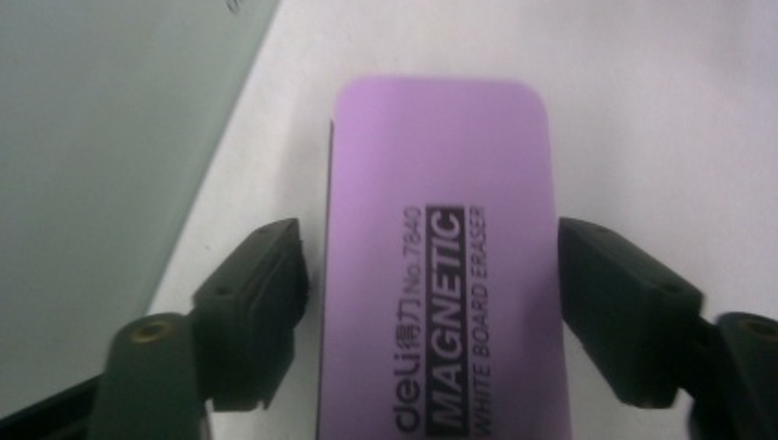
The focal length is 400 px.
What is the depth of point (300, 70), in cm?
12.7
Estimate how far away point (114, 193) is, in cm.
9.3
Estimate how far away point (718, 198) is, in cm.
12.6
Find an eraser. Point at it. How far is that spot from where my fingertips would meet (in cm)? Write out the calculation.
Where the fingertips would meet: pixel (423, 246), depth ~ 11.4 cm
Eraser: pixel (444, 356), depth ~ 8.2 cm
Forward = object depth - fingertip depth = 8.2 - 11.4 = -3.2 cm
Right of the fingertips ~ 0.2 cm
Down from the fingertips ~ 2.1 cm
Straight-line distance = sqrt(forward**2 + right**2 + down**2) = sqrt((-3.2)**2 + 0.2**2 + 2.1**2) = 3.8 cm
